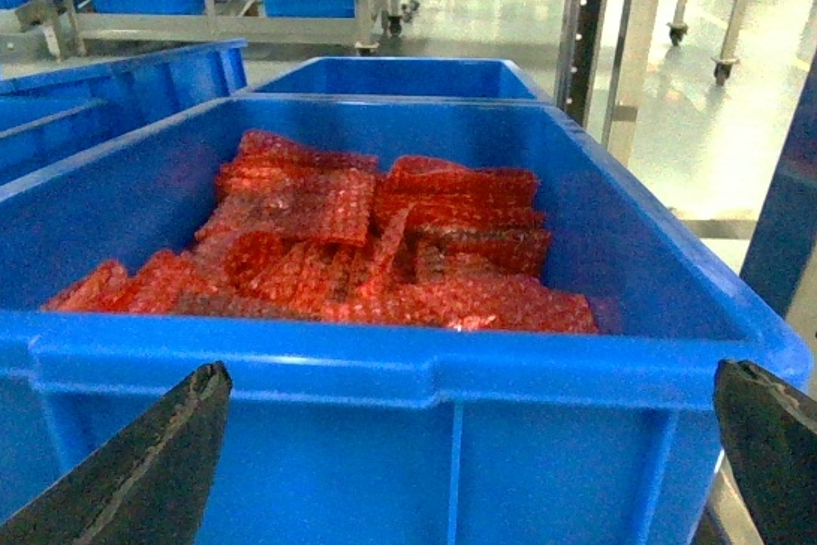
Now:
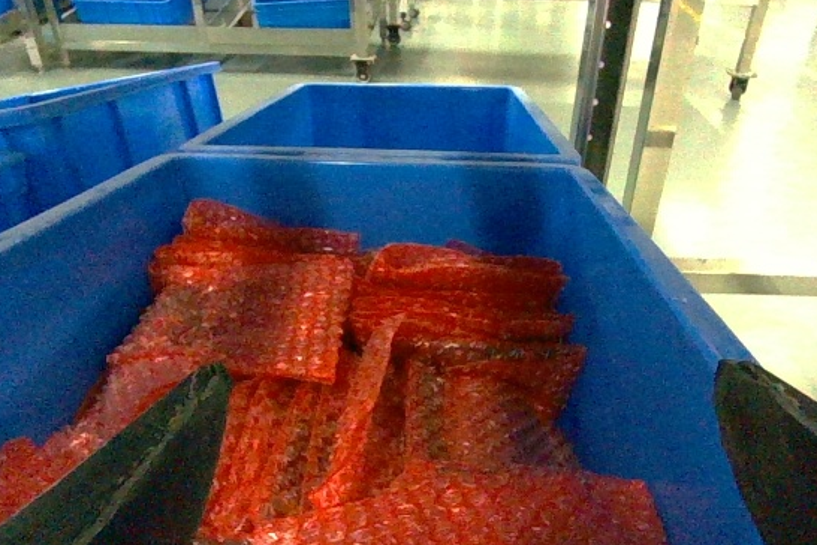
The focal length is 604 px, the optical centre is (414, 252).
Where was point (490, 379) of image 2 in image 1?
[479, 255]
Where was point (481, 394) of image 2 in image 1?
[472, 260]
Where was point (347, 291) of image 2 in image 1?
[371, 192]
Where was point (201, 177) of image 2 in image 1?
[252, 114]
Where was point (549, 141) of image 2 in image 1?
[530, 92]
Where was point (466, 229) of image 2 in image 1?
[462, 158]
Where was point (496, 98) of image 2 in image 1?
[489, 70]
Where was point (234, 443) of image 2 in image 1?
[299, 271]
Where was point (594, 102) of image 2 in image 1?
[573, 68]
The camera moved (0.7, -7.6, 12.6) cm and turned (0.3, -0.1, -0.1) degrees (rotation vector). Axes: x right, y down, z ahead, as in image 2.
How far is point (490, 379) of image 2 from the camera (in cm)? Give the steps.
Same point in image 1: (479, 255)
Lens distortion: small
Corrected for the turn = (479, 255) rotated by (-0.3, 0.1, 0.1) degrees = (480, 258)
Parallax in y = 258 - 379 = -121 px
Pixels from centre = 258 - 252 = 6 px
Depth = (focal length * move down - pixels from centre * move ahead) / parallax = (604 * (-7.6) - 6 * 12.6) / (-121) = (-4590.4 - 75.6) / (-121) = -4666 / (-121) = 38.6 cm
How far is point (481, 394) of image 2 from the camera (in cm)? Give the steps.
Same point in image 1: (472, 260)
Lens distortion: small
Corrected for the turn = (472, 260) rotated by (-0.3, 0.1, 0.1) degrees = (473, 263)
Parallax in y = 263 - 394 = -131 px
Pixels from centre = 263 - 252 = 11 px
Depth = (focal length * move down - pixels from centre * move ahead) / parallax = (604 * (-7.6) - 11 * 12.6) / (-131) = (-4590.4 - 138.6) / (-131) = -4729 / (-131) = 36.1 cm
